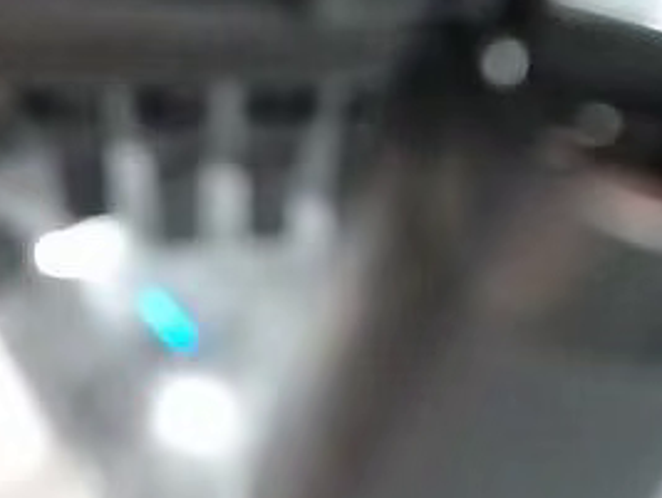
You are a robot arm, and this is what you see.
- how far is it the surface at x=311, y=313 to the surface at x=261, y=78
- My estimate is 2.3 centimetres.
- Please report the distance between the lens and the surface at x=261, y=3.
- The depth is 5.8 centimetres.
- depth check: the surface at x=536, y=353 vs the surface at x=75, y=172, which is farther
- The surface at x=75, y=172, by depth.
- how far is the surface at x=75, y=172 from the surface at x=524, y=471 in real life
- Roughly 10.8 centimetres.
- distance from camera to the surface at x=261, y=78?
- It's 7.3 centimetres away.
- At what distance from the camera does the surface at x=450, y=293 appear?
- 5.8 centimetres.
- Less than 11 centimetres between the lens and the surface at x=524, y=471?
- Yes.
